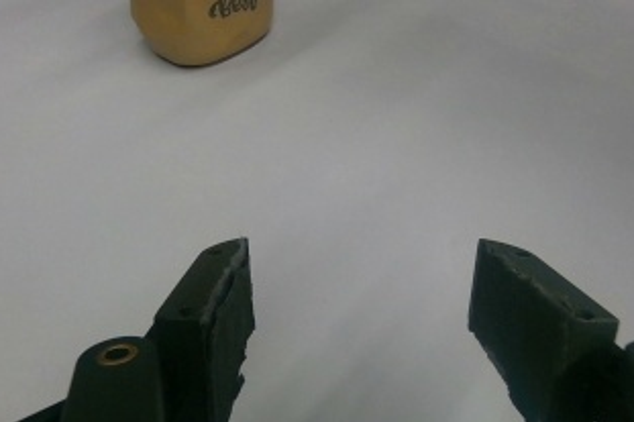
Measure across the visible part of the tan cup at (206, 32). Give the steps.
Physical span: about 7.2 cm
Opposite edges: (143, 32), (266, 32)
Span in pixels = 266 - 143 = 123 px
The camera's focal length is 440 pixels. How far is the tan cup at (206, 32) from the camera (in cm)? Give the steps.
Depth = focal length * physical span / span in pixels = 440 * 7.2 / 123 = 25.8 cm
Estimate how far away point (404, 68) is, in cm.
27.9
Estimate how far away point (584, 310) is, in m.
0.073
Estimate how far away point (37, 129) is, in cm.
23.5
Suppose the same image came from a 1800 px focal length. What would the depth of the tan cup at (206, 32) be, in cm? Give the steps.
Depth = focal length * physical span / span in pixels = 1800 * 7.2 / 123 = 105.4 cm
